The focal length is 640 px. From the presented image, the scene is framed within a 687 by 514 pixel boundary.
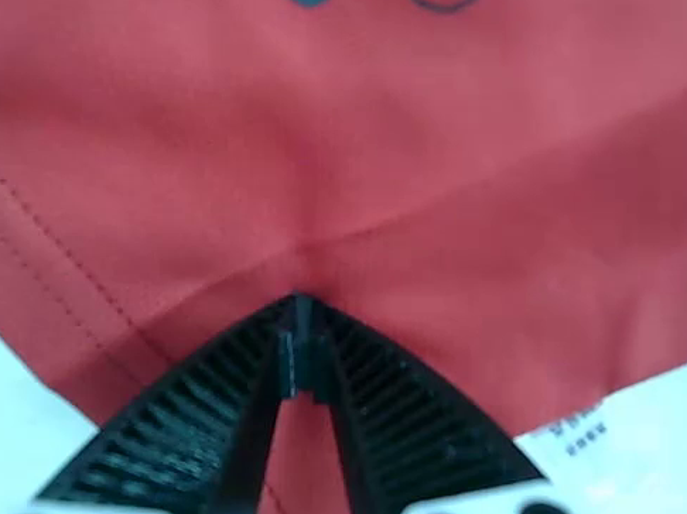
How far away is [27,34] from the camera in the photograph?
0.354ft

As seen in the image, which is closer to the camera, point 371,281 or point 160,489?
point 160,489

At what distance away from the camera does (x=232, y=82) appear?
114 mm

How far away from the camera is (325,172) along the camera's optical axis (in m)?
0.12

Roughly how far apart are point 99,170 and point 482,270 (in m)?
0.08

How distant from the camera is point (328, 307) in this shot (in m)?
0.12

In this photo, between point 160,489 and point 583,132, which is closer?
point 160,489

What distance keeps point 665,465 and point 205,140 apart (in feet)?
0.37

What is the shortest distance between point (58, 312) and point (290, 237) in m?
0.05

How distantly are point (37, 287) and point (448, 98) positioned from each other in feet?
0.28

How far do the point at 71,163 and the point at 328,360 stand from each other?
0.195ft

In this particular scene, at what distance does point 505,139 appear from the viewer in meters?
0.12

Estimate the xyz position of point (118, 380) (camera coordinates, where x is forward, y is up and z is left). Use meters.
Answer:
(0.128, -0.024, 0.044)

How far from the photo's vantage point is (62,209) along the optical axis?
0.12 meters

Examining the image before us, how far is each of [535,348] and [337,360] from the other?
0.05m

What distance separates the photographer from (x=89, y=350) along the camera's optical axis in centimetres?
12.5

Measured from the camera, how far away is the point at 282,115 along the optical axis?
0.384 ft

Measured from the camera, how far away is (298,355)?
120mm

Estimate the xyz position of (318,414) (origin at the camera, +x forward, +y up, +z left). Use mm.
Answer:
(134, -33, 5)

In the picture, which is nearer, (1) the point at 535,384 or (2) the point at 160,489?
(2) the point at 160,489

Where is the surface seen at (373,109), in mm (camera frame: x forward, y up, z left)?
(119, 28, -6)
